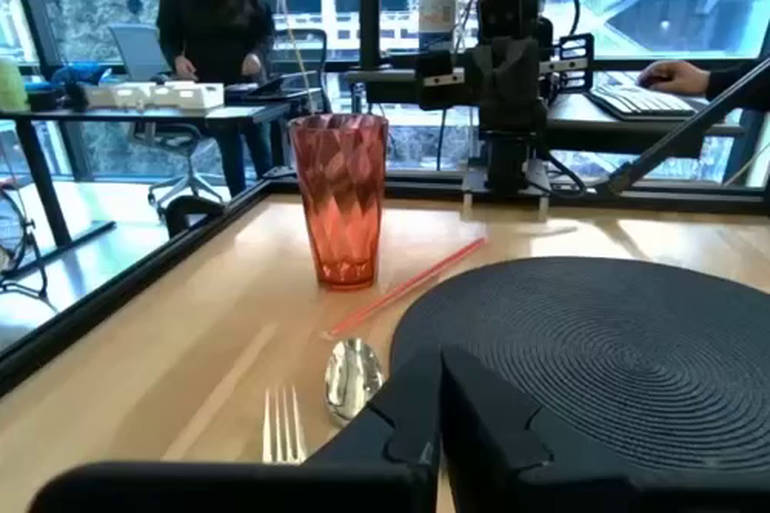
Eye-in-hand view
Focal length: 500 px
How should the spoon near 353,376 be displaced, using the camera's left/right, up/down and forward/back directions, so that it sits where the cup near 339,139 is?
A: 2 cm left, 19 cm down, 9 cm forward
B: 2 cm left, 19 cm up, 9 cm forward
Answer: B: 2 cm left, 19 cm up, 9 cm forward
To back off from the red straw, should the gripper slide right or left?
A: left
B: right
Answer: B: right
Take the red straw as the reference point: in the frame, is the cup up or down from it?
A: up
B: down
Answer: A: up
